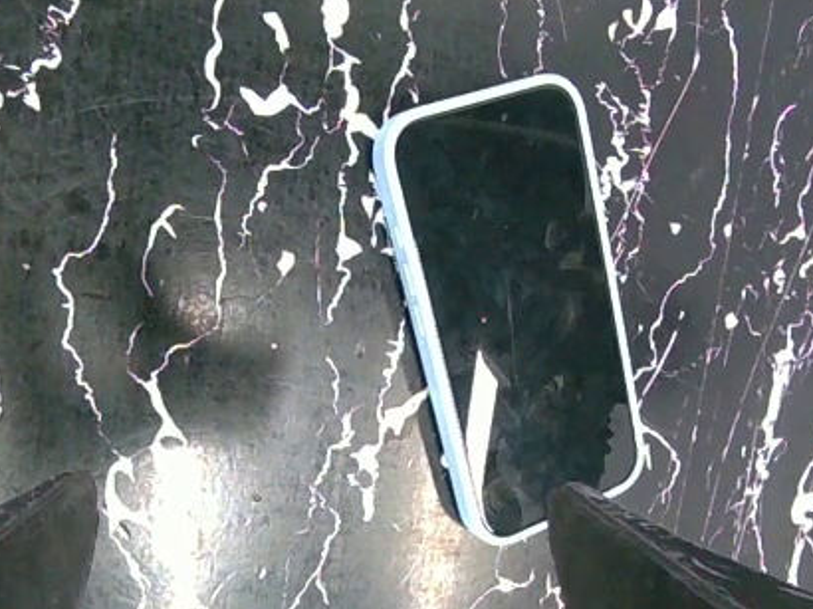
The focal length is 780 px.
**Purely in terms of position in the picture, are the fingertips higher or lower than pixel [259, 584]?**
higher

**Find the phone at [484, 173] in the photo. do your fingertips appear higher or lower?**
lower

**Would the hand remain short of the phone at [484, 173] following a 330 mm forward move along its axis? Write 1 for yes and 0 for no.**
0

